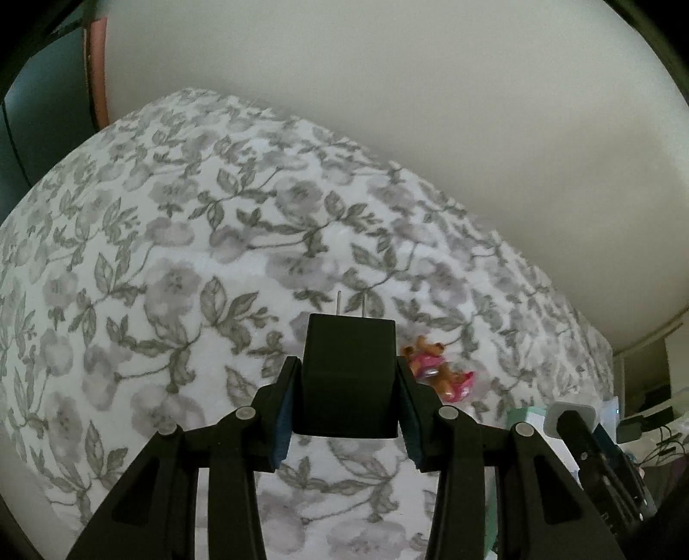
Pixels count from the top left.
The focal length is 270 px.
the point at (196, 259) or the point at (483, 124) farther away: The point at (483, 124)
d(the point at (335, 486), the point at (206, 285)): 21.1 centimetres
Euclidean the point at (242, 269)–the point at (196, 259): 5.1 centimetres
the point at (242, 269) farther than the point at (314, 461) by: 5.6 centimetres
the point at (206, 285) camera range: 22.4 centimetres
the point at (430, 219) observed depth: 35.4 centimetres
camera depth of the point at (335, 486): 17.6 centimetres
the point at (483, 124) → the point at (430, 219) length: 19.4 centimetres
